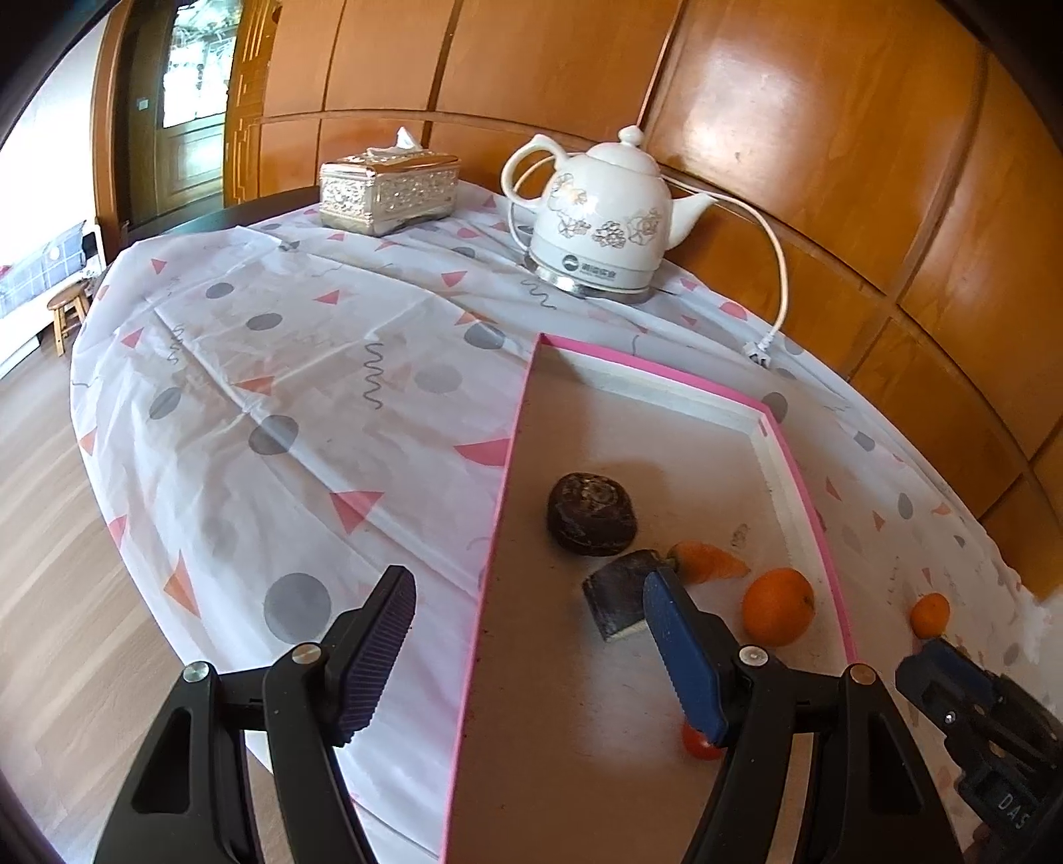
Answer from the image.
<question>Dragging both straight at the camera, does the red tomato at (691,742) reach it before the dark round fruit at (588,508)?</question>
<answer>yes</answer>
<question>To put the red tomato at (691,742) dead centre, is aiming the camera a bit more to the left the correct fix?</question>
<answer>no</answer>
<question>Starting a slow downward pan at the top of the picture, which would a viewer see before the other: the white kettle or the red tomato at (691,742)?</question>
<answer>the white kettle</answer>
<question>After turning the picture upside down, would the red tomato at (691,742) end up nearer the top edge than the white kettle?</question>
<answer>yes</answer>
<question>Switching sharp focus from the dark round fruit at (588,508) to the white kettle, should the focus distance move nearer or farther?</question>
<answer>farther</answer>
